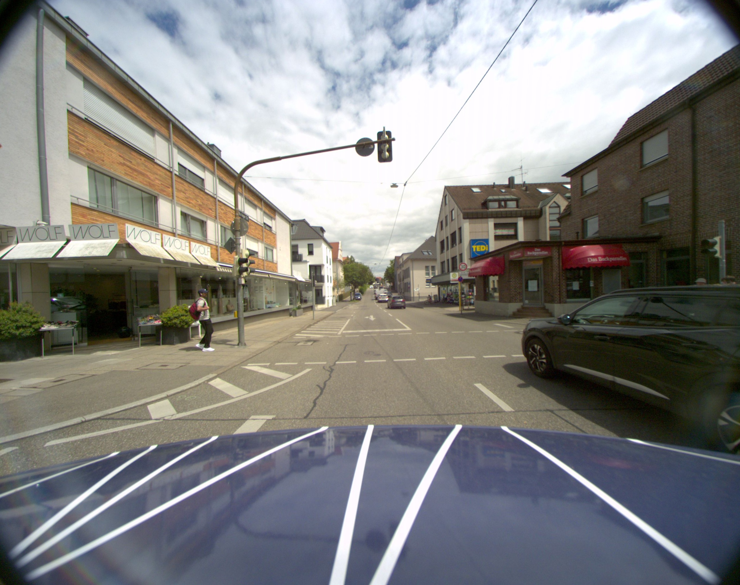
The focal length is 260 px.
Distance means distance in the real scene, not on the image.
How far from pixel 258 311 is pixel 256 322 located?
0.92 m

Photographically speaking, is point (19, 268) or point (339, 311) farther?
point (339, 311)

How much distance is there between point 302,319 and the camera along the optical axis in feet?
62.2

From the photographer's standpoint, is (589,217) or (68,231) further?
(589,217)

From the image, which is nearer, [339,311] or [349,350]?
[349,350]

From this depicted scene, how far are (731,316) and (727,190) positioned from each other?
14.5 m

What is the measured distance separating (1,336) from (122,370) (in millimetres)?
2833

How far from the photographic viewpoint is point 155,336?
370 inches

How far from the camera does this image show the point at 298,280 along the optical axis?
22.3 metres

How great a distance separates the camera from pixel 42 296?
23.2 ft

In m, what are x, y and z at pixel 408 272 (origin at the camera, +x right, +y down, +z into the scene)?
(7.59, -4.57, 52.49)

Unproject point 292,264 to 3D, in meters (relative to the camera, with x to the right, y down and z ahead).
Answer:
(-8.80, -3.46, 28.93)

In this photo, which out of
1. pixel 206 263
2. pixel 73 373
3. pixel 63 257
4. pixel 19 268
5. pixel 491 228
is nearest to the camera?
pixel 73 373

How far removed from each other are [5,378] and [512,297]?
60.3ft

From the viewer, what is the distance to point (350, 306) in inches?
1593

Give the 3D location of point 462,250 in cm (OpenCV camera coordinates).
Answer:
(1039, -515, 2970)

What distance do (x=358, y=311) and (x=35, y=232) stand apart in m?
24.1

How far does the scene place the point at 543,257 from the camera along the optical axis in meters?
13.4

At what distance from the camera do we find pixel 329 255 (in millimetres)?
40781

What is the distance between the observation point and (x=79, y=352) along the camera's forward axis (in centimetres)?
747

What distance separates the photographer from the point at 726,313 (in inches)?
89.8

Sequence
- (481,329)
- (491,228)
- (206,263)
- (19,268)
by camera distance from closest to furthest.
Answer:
(19,268), (206,263), (481,329), (491,228)

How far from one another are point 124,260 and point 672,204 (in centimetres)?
2175
